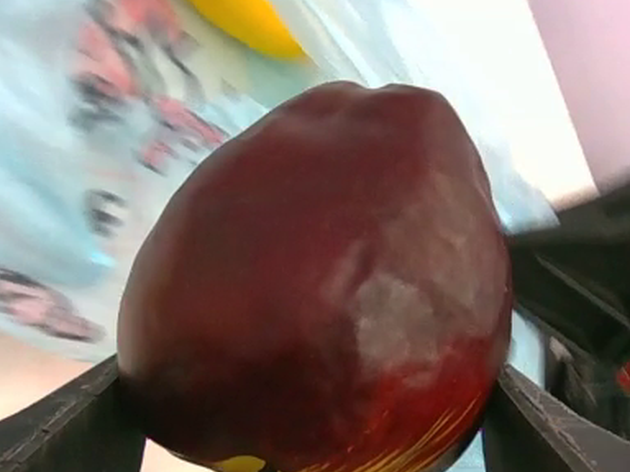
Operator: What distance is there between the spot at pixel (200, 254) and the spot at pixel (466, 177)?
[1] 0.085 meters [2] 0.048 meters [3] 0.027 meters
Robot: [2] 0.048 meters
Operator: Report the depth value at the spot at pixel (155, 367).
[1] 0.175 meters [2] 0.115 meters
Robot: [2] 0.115 meters
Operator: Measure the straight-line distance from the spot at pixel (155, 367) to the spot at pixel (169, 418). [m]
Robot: 0.009 meters
